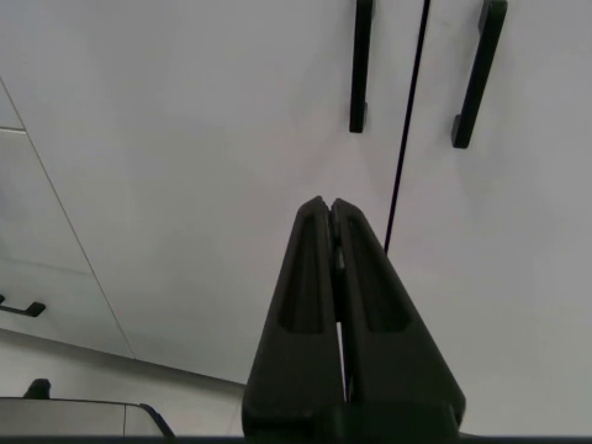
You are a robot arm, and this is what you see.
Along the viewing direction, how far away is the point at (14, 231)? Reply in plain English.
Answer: Roughly 55.5 cm.
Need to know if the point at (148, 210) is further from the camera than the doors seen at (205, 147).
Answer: Yes.
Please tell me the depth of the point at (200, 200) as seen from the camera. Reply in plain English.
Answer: Its depth is about 43.3 cm.
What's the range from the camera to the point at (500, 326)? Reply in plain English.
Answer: Its depth is about 44.5 cm.
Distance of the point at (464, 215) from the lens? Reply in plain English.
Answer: The point at (464, 215) sits about 37.0 cm away.
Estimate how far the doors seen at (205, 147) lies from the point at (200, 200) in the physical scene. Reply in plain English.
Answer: 6.7 cm or so.
